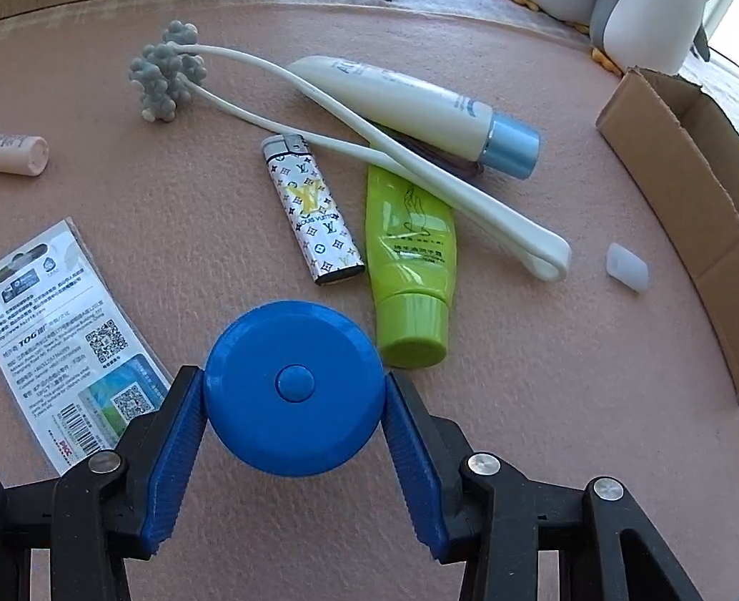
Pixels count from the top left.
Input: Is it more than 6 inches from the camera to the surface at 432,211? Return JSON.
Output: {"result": true}
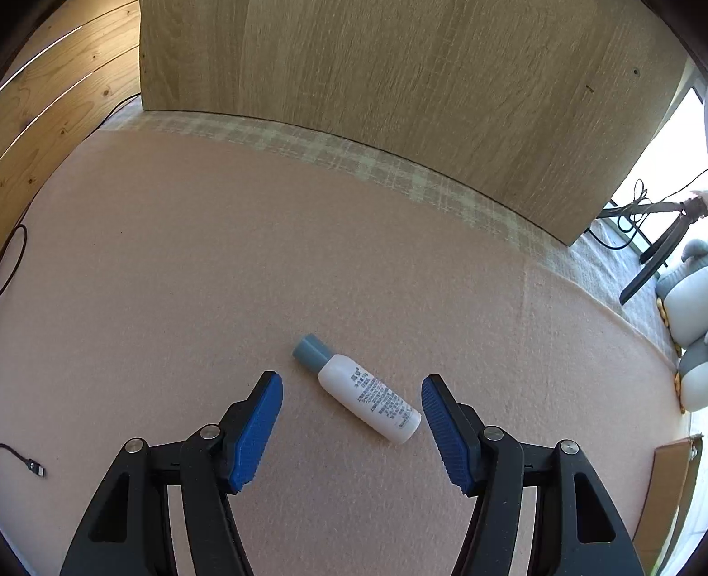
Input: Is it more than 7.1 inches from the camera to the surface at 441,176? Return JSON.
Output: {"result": true}
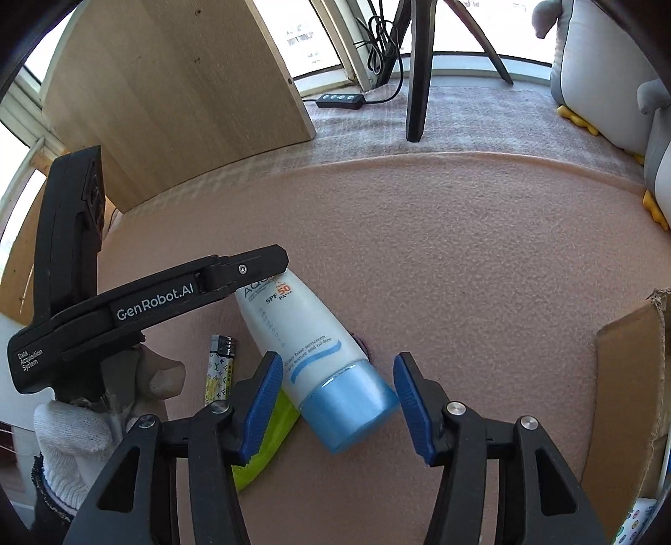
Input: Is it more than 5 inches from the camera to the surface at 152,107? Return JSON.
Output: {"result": true}
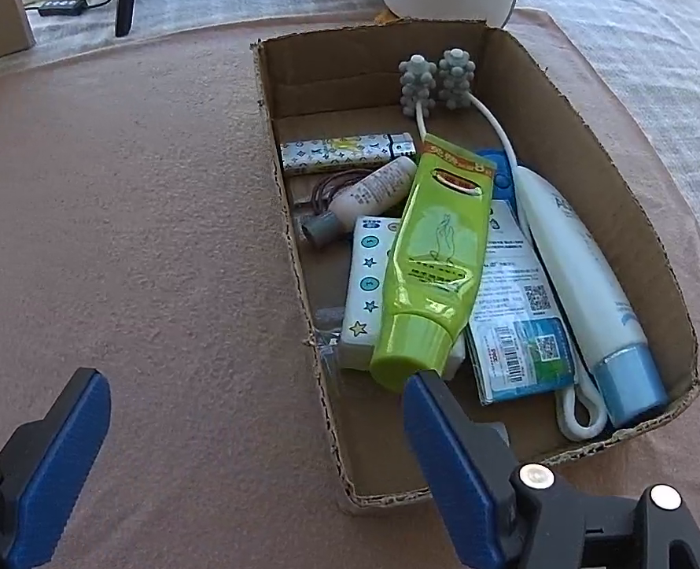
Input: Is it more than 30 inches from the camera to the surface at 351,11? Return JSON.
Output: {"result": false}
